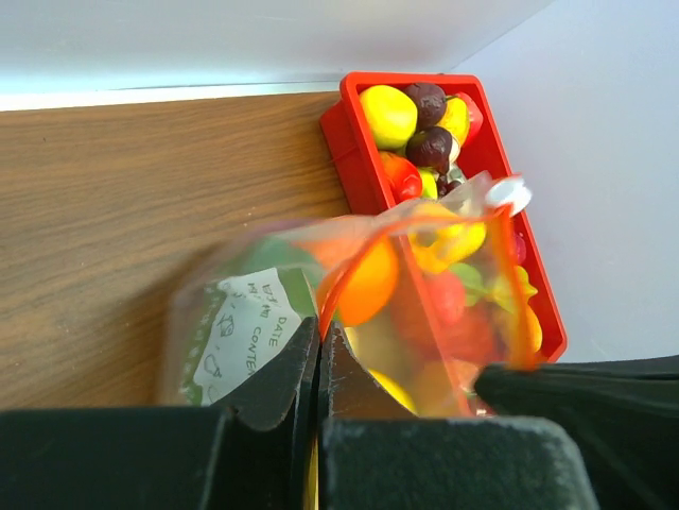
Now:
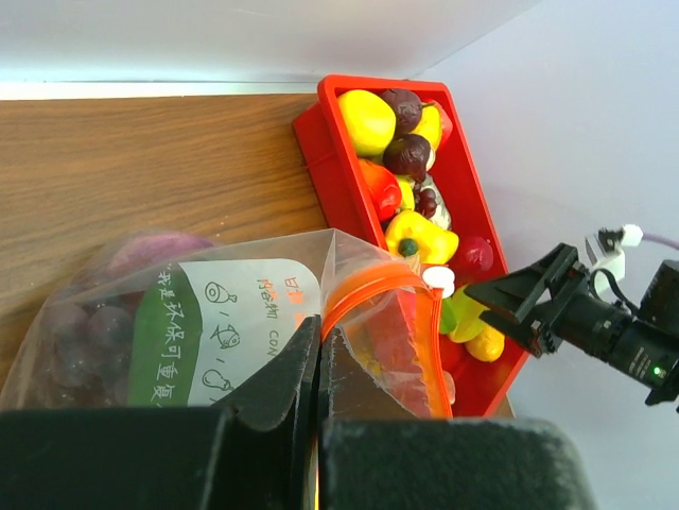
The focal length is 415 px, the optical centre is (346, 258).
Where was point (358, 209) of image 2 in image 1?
[378, 200]
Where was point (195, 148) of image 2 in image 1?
[226, 145]
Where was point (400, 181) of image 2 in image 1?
[422, 172]
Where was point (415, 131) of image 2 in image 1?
[440, 123]
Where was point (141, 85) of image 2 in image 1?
[178, 90]
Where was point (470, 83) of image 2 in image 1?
[503, 74]
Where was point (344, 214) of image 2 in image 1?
[367, 205]
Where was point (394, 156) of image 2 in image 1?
[415, 148]
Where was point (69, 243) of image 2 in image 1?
[113, 230]
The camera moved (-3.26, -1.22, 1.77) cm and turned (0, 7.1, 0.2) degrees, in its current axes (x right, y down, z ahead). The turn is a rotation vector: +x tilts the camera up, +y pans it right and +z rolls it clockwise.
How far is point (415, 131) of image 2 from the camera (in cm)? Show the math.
Same point in image 1: (440, 123)
Lens distortion: small
Without the rotation = (440, 123) rotated by (0, -7.1, -0.2) degrees = (387, 125)
Parallax in x = 387 − 415 = -28 px
Pixels from centre = 387 − 346 = 41 px
Depth = (focal length × move right − pixels from centre × move ahead) / parallax = (415 × (-3.26) − 41 × 1.77) / (-28) = (-1352.9 − 72.57) / (-28) = -1425.47 / (-28) = 50.9 cm
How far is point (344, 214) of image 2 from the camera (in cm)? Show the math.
Same point in image 1: (367, 205)
Lens distortion: small
Without the rotation = (367, 205) rotated by (0, -7.1, -0.2) degrees = (315, 205)
Parallax in x = 315 − 344 = -29 px
Pixels from centre = 315 − 346 = -31 px
Depth = (focal length × move right − pixels from centre × move ahead) / parallax = (415 × (-3.26) − (-31) × 1.77) / (-29) = (-1352.9 − (-54.87)) / (-29) = -1298.03 / (-29) = 44.8 cm
